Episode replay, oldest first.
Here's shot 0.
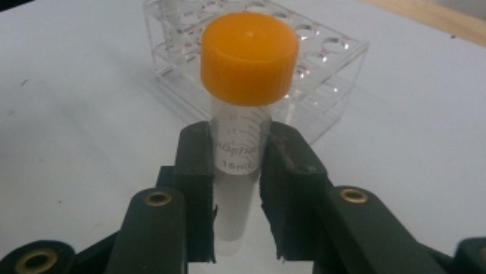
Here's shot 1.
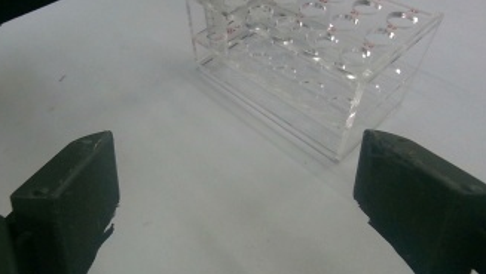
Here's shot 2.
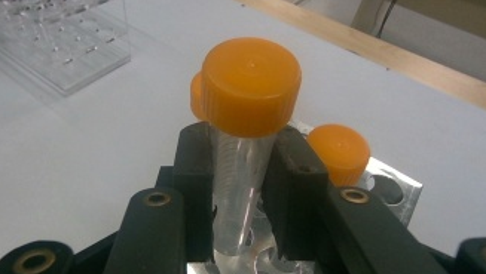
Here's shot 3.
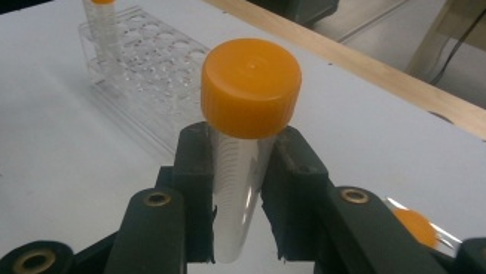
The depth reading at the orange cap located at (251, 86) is 5.7 centimetres.
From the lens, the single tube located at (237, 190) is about 8.5 centimetres away.
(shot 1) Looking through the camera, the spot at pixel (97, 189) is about 8.0 centimetres away.
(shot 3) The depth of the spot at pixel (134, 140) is 31.9 centimetres.
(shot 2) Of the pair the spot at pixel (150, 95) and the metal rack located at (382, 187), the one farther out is the spot at pixel (150, 95).
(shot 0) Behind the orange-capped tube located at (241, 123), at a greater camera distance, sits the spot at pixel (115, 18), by 29.9 centimetres.
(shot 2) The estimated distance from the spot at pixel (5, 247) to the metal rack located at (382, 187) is 22.3 centimetres.
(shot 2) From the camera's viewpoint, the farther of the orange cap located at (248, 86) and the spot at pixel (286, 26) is the spot at pixel (286, 26).
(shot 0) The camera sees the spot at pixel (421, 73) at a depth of 32.6 centimetres.
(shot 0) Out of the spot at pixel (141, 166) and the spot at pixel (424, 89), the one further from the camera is the spot at pixel (424, 89).
